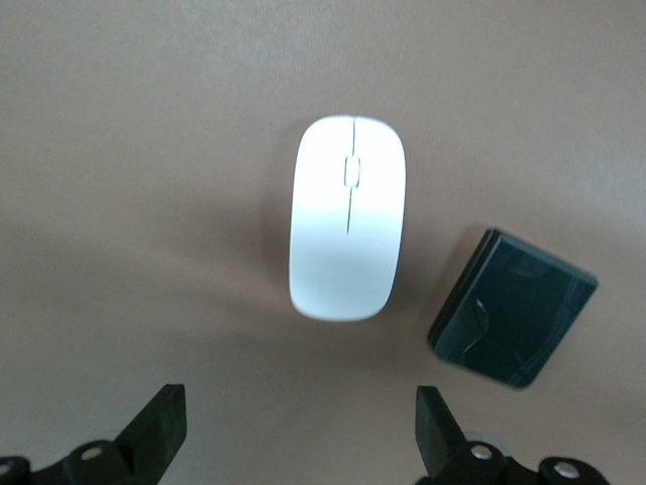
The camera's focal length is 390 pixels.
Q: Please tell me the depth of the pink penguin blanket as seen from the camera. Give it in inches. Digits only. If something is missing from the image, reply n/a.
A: n/a
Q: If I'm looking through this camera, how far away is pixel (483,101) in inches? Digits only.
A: 8.2
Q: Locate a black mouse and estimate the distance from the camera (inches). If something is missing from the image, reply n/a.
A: n/a
